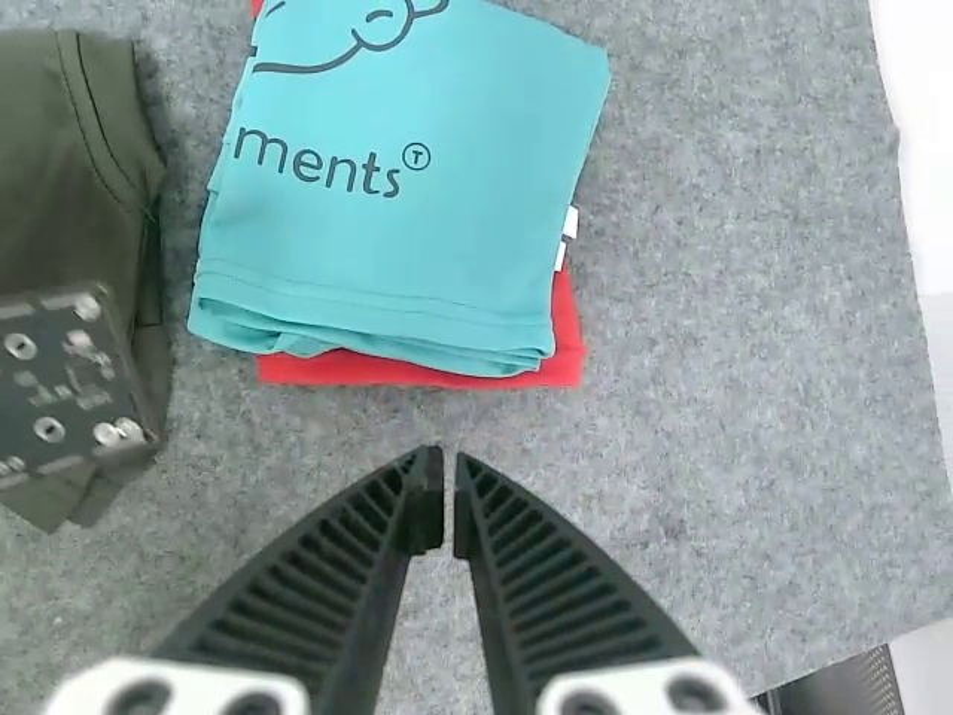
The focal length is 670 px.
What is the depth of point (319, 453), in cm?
30.0
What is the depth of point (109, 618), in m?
0.27
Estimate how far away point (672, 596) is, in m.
0.35
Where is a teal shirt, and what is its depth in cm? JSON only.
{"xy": [401, 195], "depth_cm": 27.4}
